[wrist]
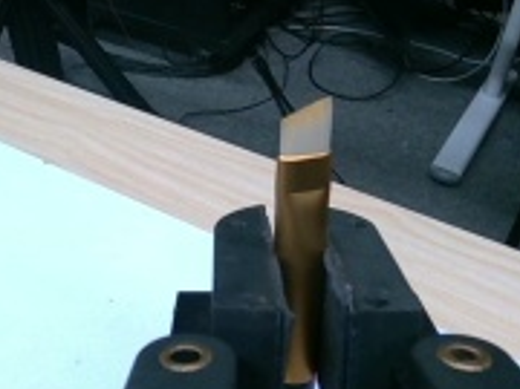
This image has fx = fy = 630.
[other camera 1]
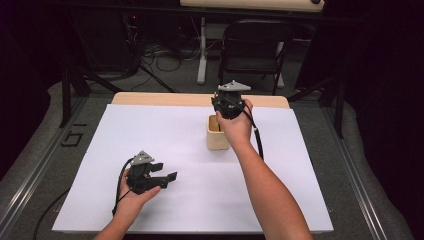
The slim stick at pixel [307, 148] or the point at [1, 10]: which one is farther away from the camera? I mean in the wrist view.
the point at [1, 10]
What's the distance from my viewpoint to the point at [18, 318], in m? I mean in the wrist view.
0.32 meters
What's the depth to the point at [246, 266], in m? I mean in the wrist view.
0.09 meters
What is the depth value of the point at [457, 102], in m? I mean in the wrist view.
1.67 meters
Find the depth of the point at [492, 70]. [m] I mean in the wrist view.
1.59 meters
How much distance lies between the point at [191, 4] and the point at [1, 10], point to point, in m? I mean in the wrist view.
0.49 meters
